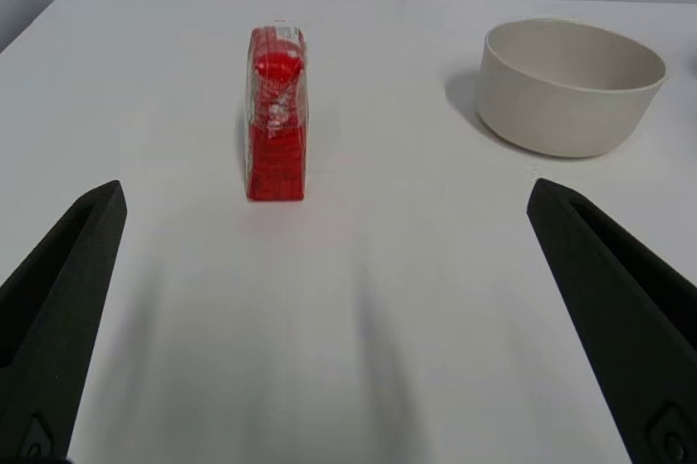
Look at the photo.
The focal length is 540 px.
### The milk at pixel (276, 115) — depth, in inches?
Roughly 10.9 in from the viewpoint.

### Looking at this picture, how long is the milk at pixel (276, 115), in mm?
97 mm end to end.

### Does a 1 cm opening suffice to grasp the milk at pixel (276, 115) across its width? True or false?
False

